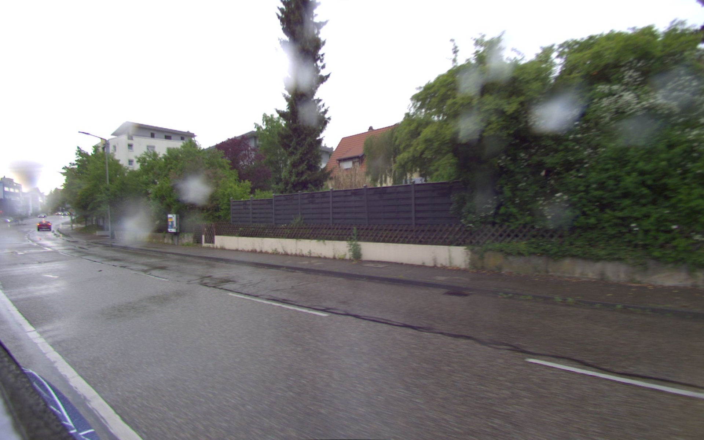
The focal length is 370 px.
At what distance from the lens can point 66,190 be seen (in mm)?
46244

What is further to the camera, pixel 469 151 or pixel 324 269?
pixel 324 269

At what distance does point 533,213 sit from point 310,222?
28.5 ft

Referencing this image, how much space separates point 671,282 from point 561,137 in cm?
413

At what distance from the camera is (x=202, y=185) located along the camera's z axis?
22382 mm

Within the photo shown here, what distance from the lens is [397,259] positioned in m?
11.2

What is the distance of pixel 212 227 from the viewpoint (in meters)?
20.2

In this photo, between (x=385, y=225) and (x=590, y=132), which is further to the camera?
(x=385, y=225)

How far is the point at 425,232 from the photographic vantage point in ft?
34.5

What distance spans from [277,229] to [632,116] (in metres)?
12.0

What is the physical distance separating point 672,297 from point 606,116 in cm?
391

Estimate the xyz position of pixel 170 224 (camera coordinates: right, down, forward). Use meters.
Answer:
(-12.24, 0.38, 25.48)

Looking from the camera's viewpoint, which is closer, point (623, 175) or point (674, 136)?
point (674, 136)

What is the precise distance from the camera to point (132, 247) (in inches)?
927

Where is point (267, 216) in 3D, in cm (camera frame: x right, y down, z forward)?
(-369, -12, 1718)

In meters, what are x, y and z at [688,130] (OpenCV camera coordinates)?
(6.69, -1.68, 7.15)

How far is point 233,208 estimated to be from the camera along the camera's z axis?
19.2m

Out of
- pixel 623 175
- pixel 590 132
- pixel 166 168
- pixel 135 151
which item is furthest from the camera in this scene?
pixel 135 151

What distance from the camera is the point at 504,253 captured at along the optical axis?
9041 mm

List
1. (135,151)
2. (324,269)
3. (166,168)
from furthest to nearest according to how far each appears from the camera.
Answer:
(135,151)
(166,168)
(324,269)

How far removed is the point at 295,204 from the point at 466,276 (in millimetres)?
8517

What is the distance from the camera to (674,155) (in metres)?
6.96

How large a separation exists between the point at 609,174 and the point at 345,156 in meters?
32.5
